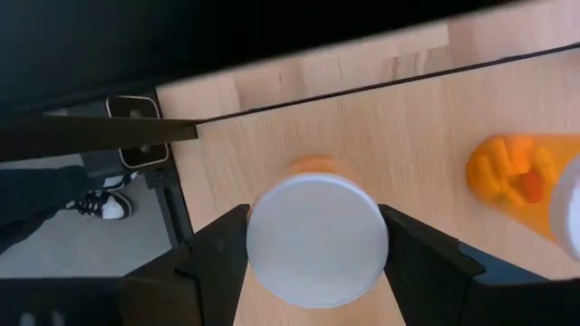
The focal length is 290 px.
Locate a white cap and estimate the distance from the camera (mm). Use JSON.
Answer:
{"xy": [316, 237], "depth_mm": 90}

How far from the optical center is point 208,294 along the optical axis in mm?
65

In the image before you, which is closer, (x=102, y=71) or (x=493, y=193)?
(x=493, y=193)

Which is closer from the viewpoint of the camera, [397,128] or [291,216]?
[291,216]

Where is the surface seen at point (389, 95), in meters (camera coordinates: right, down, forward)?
(0.050, -0.034, 0.143)

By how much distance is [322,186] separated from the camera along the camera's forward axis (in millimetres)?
88

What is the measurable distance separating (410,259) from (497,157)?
0.285 feet

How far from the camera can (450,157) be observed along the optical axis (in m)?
0.144

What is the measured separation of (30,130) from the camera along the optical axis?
0.069 metres

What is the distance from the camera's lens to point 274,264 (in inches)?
3.65

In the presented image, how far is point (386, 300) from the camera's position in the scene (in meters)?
0.161

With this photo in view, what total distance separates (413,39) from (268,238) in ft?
0.507

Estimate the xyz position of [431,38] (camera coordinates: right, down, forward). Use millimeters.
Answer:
(87, -76, 176)

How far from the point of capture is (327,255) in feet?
0.299

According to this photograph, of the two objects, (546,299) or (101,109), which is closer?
(546,299)

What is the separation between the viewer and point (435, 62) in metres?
0.177

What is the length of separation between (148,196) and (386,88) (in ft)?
2.146

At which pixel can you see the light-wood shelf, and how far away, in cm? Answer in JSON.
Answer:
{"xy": [409, 127], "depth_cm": 14.4}

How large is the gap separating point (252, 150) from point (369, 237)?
0.280 ft
